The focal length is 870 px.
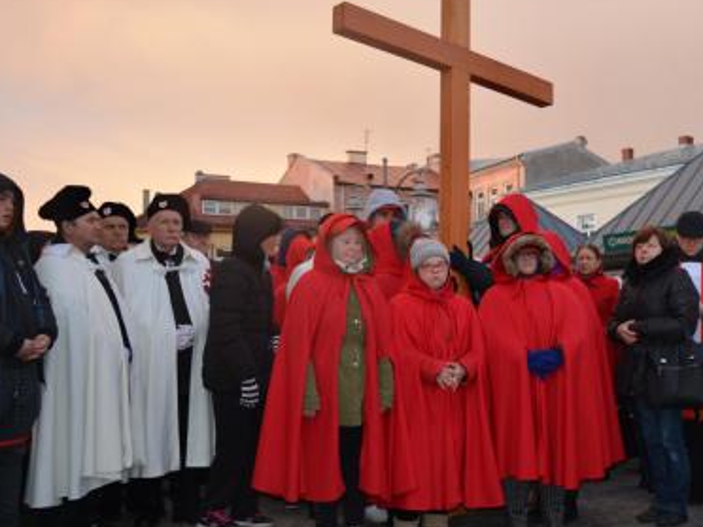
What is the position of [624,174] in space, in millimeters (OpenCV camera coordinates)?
(13379, -4362, 41796)

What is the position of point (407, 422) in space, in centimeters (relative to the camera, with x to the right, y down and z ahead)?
(34, 96, 525)

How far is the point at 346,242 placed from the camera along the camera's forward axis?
209 inches

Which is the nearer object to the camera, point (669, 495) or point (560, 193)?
point (669, 495)

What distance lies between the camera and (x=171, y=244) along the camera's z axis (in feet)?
20.7

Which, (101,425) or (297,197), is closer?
(101,425)

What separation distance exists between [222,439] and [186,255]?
4.55ft

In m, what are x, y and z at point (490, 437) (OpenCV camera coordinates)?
(0.87, 1.09, 5.41)

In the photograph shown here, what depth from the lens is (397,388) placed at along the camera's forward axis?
5.29 metres

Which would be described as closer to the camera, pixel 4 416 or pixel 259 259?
pixel 4 416

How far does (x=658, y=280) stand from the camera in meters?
6.13

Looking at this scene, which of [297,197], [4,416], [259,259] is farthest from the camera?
[297,197]

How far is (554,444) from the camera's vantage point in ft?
18.1

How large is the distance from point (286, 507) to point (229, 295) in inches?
76.2

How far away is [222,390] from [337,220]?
1441 mm

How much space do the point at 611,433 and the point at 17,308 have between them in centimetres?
384

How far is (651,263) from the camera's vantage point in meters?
6.21

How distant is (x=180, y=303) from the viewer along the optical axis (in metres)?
6.29

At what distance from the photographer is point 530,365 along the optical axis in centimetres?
552

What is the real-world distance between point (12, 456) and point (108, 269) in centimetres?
145

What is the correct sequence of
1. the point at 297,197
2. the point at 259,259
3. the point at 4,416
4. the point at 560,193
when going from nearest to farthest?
the point at 4,416 < the point at 259,259 < the point at 560,193 < the point at 297,197

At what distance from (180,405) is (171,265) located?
0.99 metres

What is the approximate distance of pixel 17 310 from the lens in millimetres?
5220
